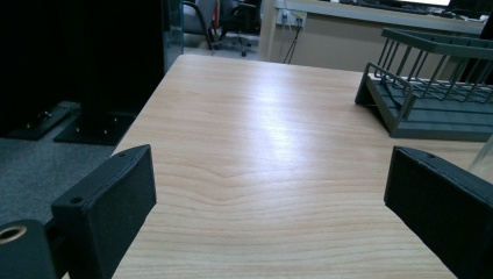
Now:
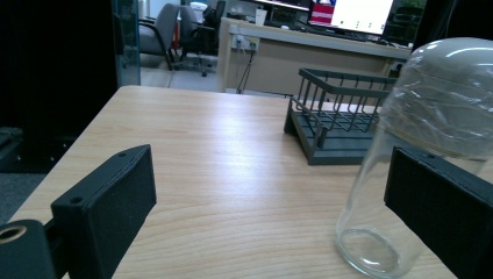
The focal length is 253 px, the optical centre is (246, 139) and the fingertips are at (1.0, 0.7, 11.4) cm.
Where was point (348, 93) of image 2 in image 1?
[456, 52]
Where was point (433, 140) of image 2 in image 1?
out of view
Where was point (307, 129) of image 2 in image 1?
[388, 99]
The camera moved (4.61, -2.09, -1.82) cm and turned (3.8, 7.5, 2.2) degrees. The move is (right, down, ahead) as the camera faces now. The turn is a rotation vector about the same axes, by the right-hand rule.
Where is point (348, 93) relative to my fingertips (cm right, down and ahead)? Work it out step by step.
In image 1: (456, 52)
Lens distortion: small
With the camera's turn undone = (456, 52) rotated by (-3.8, -7.5, -2.2) degrees = (399, 71)
Shift in x = 399 - 348 = 51 px
Pixels from centre = 399 - 246 = 153 px
Depth = (focal length * move right - pixels from centre * move ahead) / shift = (253 * 4.61 - 153 * (-1.82)) / 51 = (1166.33 - (-278.46)) / 51 = 1444.79 / 51 = 28.3 cm
Right of the camera = (x - centre x) * depth / focal length = (348 - 246) * 28.3 / 253 = 11.4 cm
Down from the camera = (y - centre y) * depth / focal length = (93 - 139) * 28.3 / 253 = -5.1 cm
Offset = (right, down, depth) - fingertips = (11.4, -5.1, 28.3) - (1.0, 0.7, 11.4) = (10.4, -5.8, 16.9) cm
If I closed now, would that point be between the fingertips? no
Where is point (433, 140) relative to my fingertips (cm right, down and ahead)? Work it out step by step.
In image 1: out of view, so can't triangulate
Depth by eye: about 13.6 cm
Right of the camera = (x - centre x) * depth / focal length = (433 - 246) * 13.6 / 253 = 10.1 cm
Down from the camera = (y - centre y) * depth / focal length = (140 - 139) * 13.6 / 253 = 0.1 cm
Offset = (right, down, depth) - fingertips = (10.1, 0.1, 13.6) - (1.0, 0.7, 11.4) = (9.1, -0.6, 2.2) cm
If I closed now, would that point be between the fingertips? no
